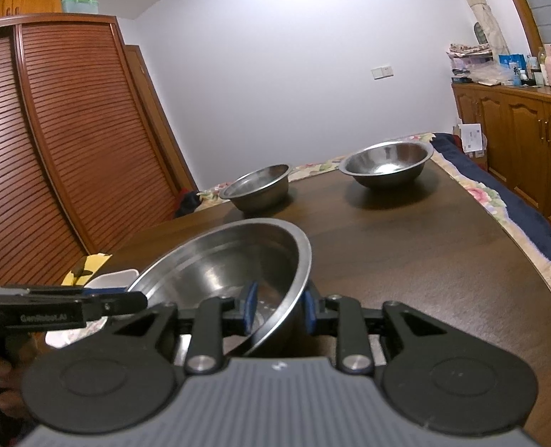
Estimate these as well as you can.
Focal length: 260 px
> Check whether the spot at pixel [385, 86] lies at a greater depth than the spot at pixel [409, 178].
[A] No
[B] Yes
B
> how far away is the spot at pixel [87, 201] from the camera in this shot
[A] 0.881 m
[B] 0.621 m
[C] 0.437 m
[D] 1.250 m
A
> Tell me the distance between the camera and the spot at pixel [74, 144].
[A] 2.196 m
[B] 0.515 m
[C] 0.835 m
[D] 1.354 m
C
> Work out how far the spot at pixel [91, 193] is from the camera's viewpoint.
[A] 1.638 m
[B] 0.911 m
B
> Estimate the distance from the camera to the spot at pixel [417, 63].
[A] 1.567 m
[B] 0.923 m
A
